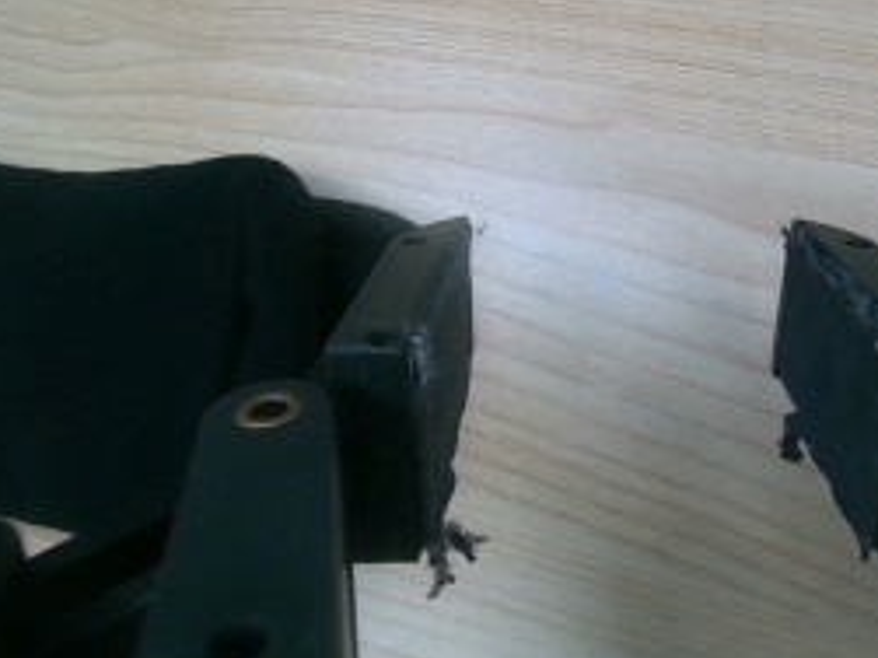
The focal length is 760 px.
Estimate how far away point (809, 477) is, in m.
0.134
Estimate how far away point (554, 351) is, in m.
0.155
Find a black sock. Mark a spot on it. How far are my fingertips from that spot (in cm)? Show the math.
Where the fingertips would meet: pixel (611, 292), depth ~ 11.2 cm
Black sock: pixel (43, 306), depth ~ 18.0 cm
Ahead = object depth - fingertip depth = 18.0 - 11.2 = 6.8 cm
Right of the fingertips ~ -13.0 cm
Down from the fingertips ~ 0.7 cm
Distance = sqrt(ahead**2 + right**2 + down**2) = sqrt(6.8**2 + (-13.0)**2 + 0.7**2) = 14.7 cm
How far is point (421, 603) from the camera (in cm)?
13.9
